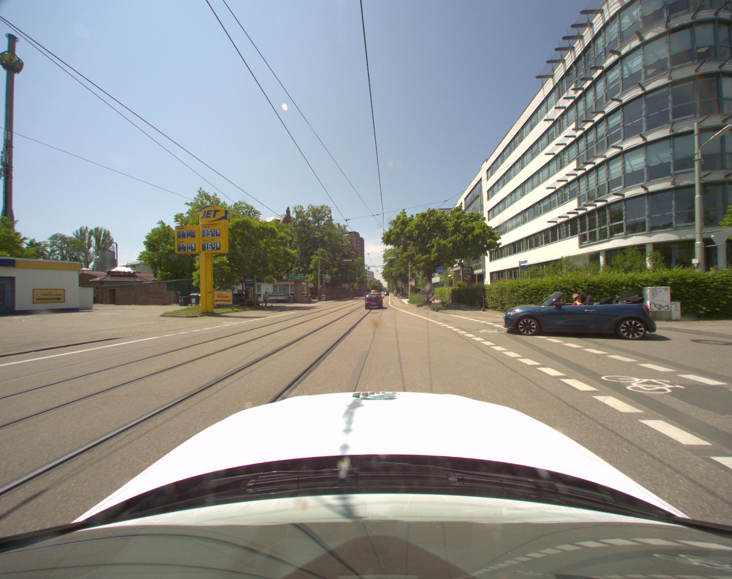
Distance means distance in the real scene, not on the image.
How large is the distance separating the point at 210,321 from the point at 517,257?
32.2 m

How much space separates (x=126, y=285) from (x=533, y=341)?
207ft

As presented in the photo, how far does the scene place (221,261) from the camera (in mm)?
25250

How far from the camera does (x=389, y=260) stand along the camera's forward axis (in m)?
63.8

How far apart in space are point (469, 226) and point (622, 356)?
54.3 feet

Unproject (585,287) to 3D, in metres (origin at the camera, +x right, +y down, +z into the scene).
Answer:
(9.65, -0.04, 12.33)

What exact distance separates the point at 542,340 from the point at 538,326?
3.07 feet

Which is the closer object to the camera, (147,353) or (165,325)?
(147,353)

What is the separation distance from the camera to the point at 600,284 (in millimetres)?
12079

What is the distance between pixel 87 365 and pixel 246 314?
16582 mm

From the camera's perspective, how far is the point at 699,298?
36.1 feet

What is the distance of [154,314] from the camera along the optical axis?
2214cm

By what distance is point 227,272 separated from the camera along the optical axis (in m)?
25.5

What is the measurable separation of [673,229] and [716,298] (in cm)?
768

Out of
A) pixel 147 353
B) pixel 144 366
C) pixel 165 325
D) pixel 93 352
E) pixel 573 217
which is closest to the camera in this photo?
pixel 144 366

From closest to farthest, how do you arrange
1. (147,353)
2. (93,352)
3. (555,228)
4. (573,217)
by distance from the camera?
(147,353), (93,352), (573,217), (555,228)

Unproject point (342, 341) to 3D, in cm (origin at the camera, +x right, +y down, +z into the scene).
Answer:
(-89, 167, 862)

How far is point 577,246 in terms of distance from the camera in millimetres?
22372

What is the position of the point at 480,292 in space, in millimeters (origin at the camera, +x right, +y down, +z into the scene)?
(8660, 335, 21671)

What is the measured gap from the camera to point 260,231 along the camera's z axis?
2926cm

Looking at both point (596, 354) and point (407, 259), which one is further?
point (407, 259)

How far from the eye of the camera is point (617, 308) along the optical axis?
7779 mm
